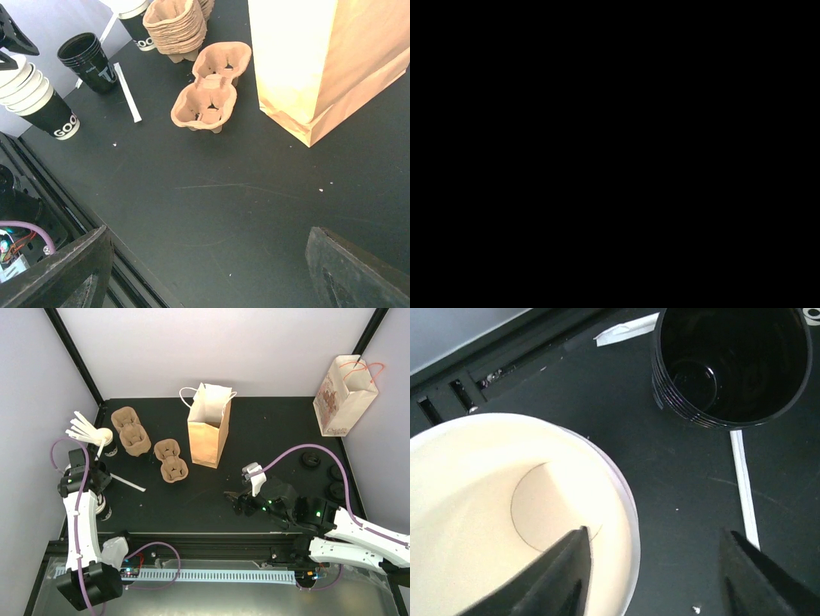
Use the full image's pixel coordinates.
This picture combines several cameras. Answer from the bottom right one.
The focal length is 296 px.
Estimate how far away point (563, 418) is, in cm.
25.1
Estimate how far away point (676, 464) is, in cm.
26.2
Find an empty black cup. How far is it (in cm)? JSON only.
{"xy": [731, 344], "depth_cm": 21.5}
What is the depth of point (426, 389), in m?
0.25
